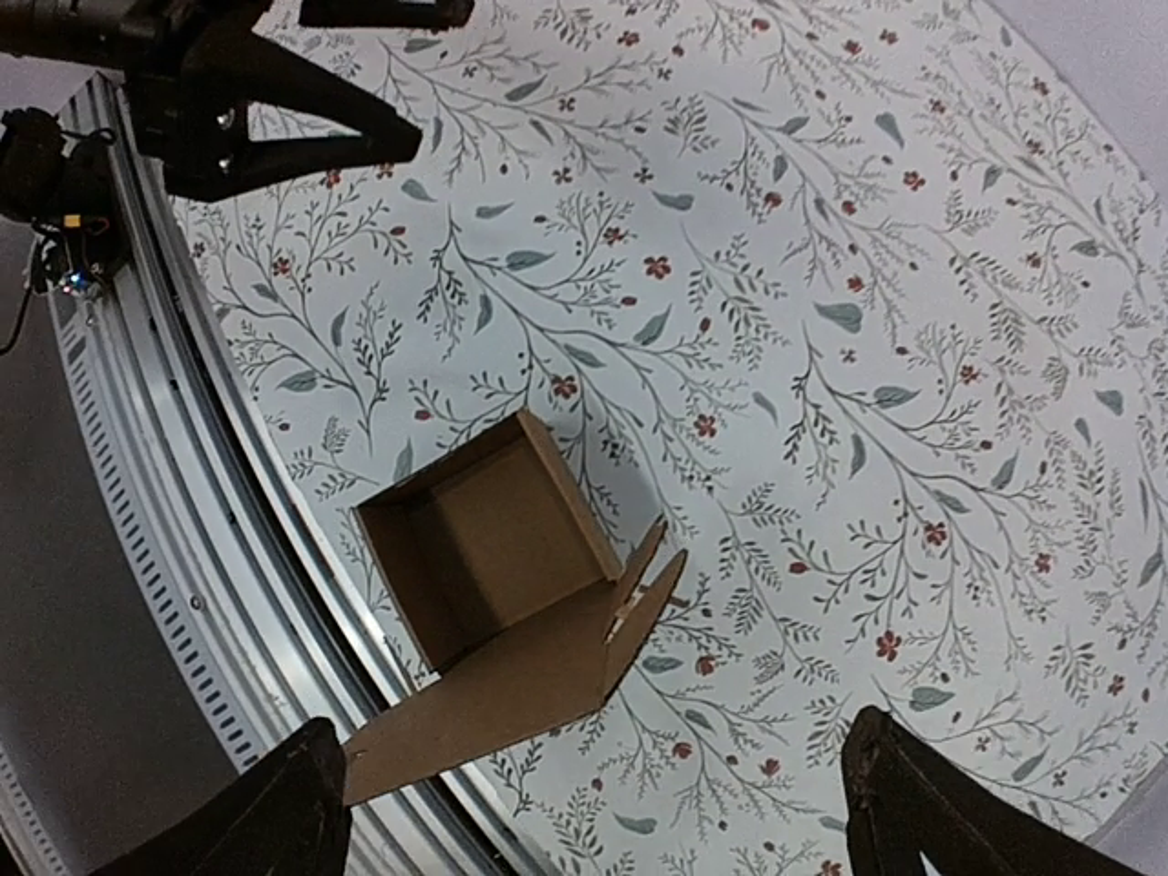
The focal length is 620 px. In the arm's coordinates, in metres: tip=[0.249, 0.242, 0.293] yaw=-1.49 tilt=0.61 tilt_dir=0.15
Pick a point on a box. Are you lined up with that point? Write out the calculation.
Box: pixel (513, 592)
Going straight down, the gripper lands at: (613, 605)
Gap right in the picture: about -0.060 m
Gap up in the picture: about 0.008 m
Picture right, in the arm's axes = (cos(yaw), sin(yaw)) = (cos(-1.49), sin(-1.49)) = (0.081, -0.997)
Picture up, in the arm's axes = (-sin(yaw), cos(yaw)) = (0.997, 0.081)
Move = gap right * picture right + gap up * picture up = -0.060 * (0.081, -0.997) + 0.008 * (0.997, 0.081) = (0.003, 0.060) m
Target = tip + move = (0.249, 0.242) + (0.003, 0.060) = (0.252, 0.302) m
Length of the move = sqrt(0.003^2 + 0.060^2) = 0.060 m
Lined up (within 0.02 m)? 0.060 >= 0.02, so no
